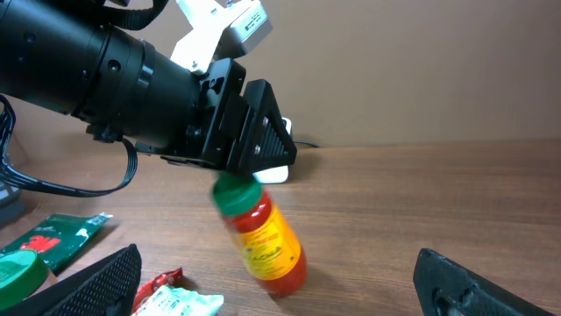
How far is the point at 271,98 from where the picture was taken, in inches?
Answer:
7.8 inches.
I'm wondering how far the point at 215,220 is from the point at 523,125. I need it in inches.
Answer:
That's roughly 23.1 inches.
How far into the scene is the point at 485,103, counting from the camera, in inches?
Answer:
That's 20.7 inches.
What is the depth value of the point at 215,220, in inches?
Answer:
17.7 inches, roughly.
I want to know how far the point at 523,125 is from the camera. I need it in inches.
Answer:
20.8 inches.
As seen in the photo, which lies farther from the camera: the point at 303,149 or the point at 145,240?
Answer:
I think the point at 303,149.
